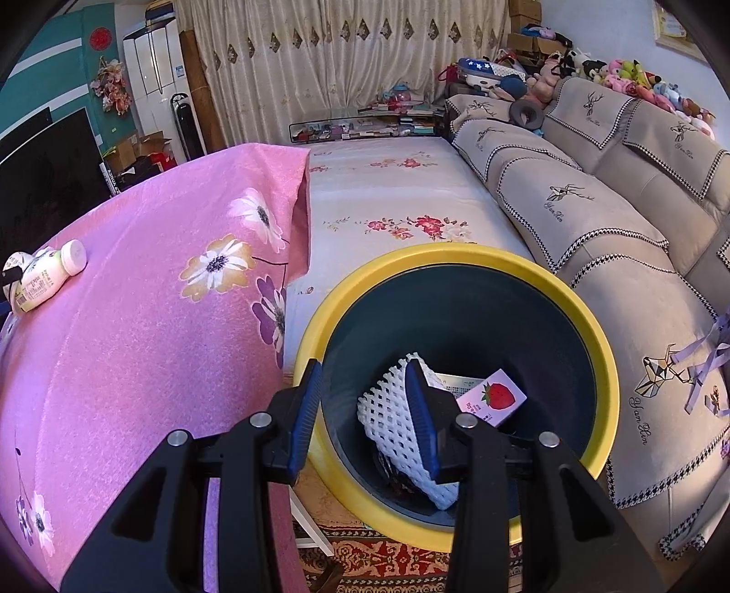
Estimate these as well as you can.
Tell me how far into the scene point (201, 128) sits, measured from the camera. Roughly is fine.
186 centimeters.
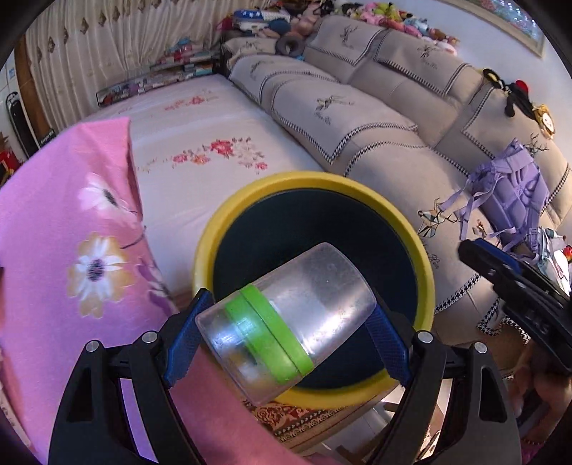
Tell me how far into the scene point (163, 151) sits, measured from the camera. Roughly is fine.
93 centimeters.
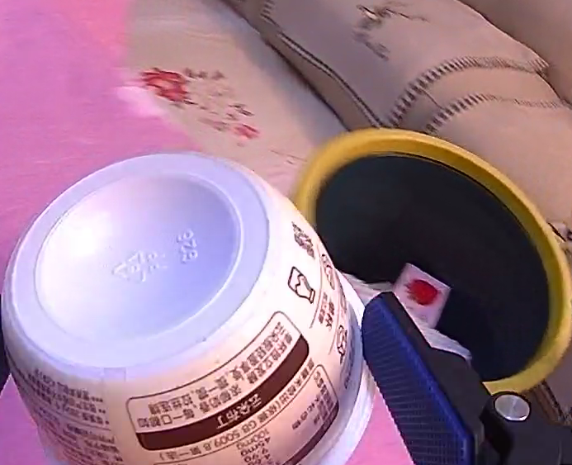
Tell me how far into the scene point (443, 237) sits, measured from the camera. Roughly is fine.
46 centimeters.
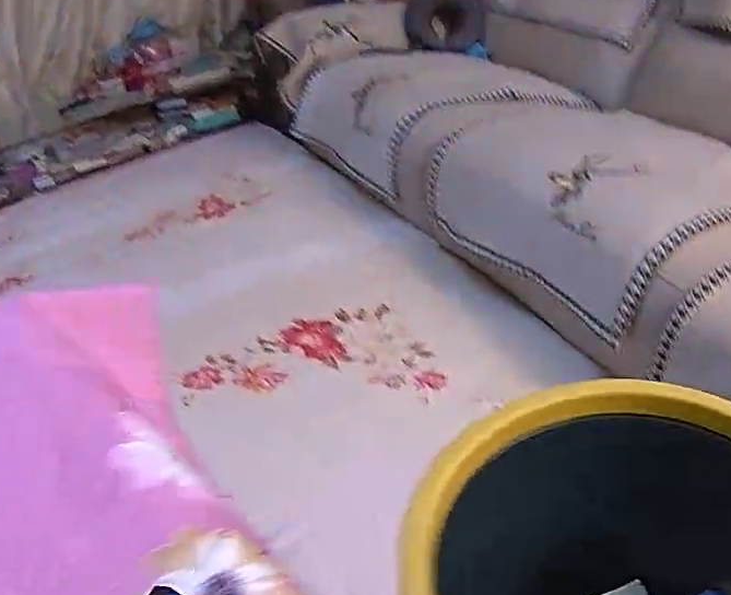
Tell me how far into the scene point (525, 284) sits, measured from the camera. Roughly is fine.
116 centimeters.
